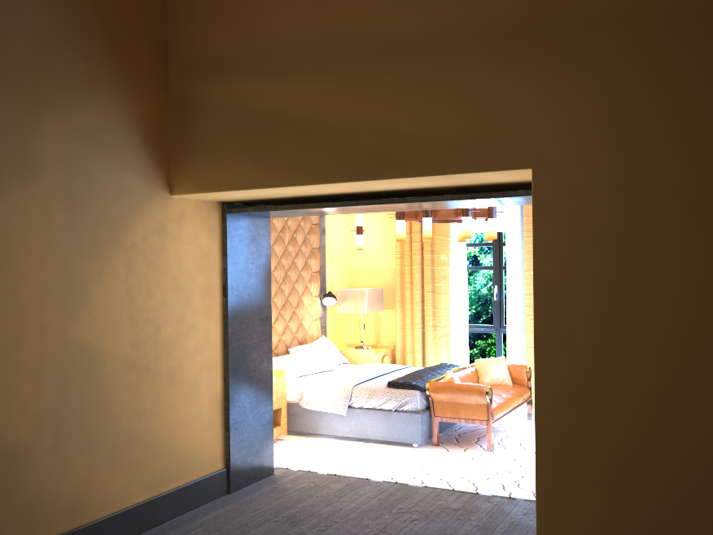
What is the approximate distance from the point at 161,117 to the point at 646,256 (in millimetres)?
3212

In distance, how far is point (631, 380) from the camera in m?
3.59

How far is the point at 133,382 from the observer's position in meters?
4.64

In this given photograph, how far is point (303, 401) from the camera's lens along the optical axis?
7.11 m

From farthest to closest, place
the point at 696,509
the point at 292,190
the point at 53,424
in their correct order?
the point at 292,190 > the point at 53,424 > the point at 696,509

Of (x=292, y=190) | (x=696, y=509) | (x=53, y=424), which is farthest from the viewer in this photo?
(x=292, y=190)

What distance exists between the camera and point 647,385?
11.7 ft

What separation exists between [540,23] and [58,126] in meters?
2.74

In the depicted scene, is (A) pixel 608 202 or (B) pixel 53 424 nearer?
(A) pixel 608 202

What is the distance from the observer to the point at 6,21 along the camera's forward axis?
3.87 m

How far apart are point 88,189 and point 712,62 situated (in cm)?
346

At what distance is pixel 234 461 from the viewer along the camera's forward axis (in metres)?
5.48

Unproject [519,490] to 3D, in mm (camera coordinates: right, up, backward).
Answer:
(1219, -1666, -5350)

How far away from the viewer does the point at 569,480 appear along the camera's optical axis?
3.74 m

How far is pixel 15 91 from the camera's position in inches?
154

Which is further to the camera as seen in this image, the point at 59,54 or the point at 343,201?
the point at 343,201

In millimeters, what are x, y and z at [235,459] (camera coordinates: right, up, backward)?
(-920, -1463, -5501)

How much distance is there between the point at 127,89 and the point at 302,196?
52.7 inches

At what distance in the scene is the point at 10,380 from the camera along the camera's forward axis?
3860 mm

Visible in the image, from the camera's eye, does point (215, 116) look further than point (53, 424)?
Yes

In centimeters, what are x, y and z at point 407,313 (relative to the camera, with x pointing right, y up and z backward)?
(65, -59, -915)

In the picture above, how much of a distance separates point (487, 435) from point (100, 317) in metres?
3.67

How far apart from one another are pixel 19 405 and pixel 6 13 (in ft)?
6.84
